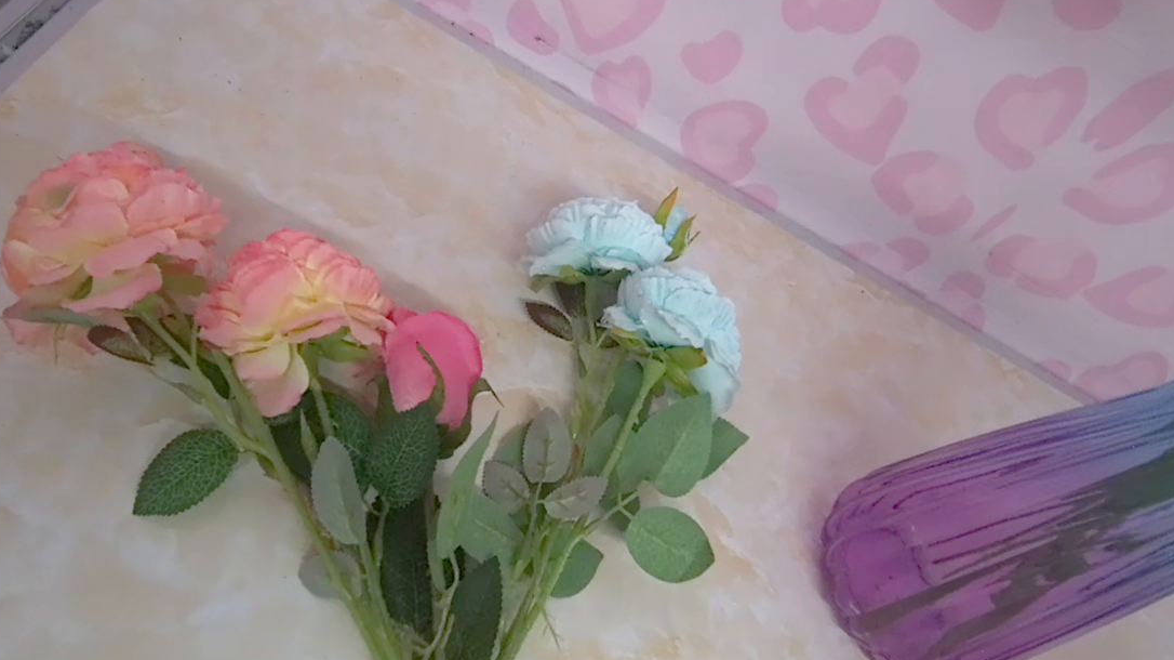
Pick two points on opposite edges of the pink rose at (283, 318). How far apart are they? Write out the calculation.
Actual size ≈ 5.9 cm
Opposite edges: (232, 359), (358, 261)
Apparent size = √((358 - 232)² + (359 - 261)²) = 160 px
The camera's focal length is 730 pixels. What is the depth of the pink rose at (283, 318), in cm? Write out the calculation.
Distance = focal length · actual size / apparent size = 730 · 5.9 / 160 = 26.9 cm
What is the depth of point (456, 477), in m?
0.295
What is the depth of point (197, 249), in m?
0.262
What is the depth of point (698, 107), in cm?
49.3
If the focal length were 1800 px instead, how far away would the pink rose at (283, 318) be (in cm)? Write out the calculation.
Distance = focal length · actual size / apparent size = 1800 · 5.9 / 160 = 66.4 cm
